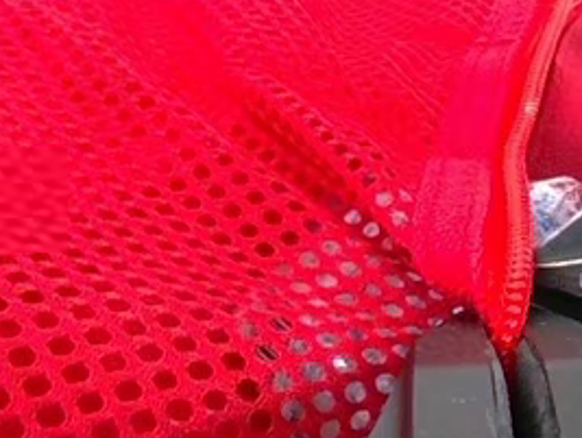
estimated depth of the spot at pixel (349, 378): 99 millimeters.
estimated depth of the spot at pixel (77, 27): 146 millimeters.
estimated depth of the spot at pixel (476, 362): 77 millimeters.
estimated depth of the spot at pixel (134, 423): 96 millimeters.
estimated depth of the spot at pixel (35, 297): 104 millimeters.
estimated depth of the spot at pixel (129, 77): 142 millimeters.
